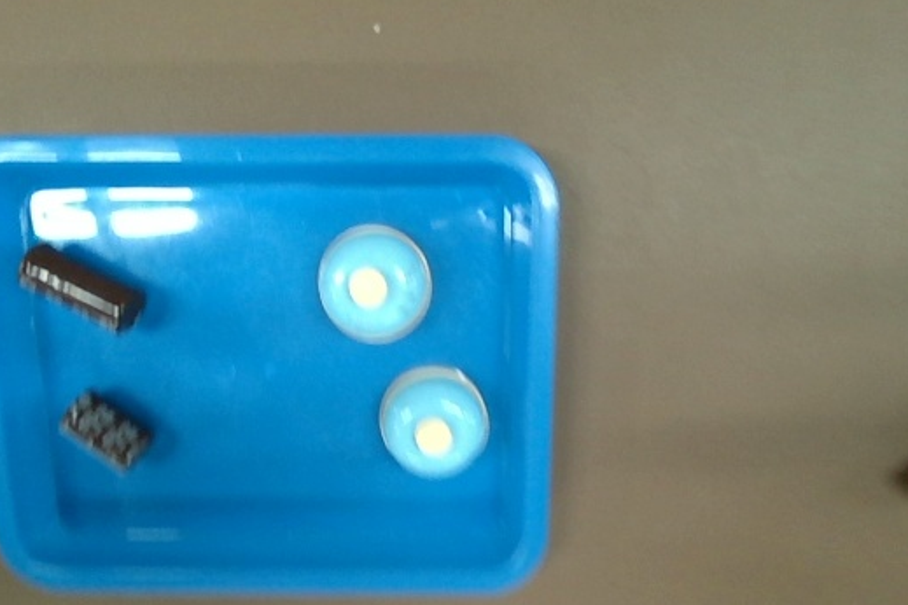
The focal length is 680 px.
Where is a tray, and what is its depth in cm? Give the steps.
Position in the image: (268, 486)
Edge pixels: (251, 137), (251, 591)
Apparent span = 591 − 137 = 454 px
Real span ≈ 26.3 cm
Depth = focal length × real span ÷ apparent span = 680 × 26.3 ÷ 454 = 39.4 cm
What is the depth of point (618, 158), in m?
0.387
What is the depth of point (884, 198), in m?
0.390
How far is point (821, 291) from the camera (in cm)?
40.2
